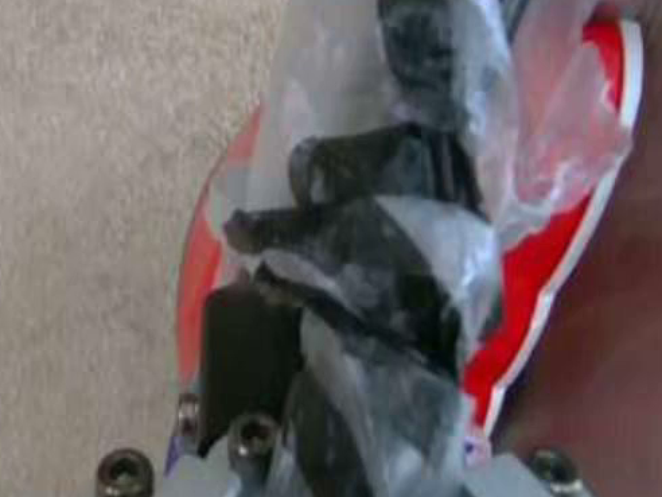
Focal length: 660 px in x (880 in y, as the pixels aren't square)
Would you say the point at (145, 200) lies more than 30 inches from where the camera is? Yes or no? No.
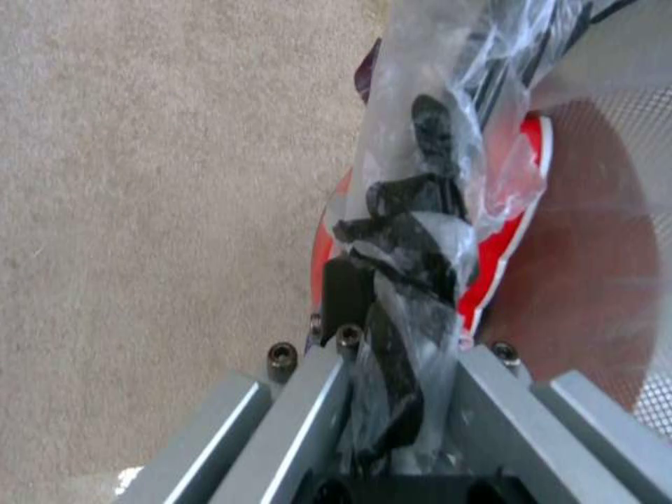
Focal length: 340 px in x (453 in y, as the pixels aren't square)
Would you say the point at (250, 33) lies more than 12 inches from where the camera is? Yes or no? Yes.
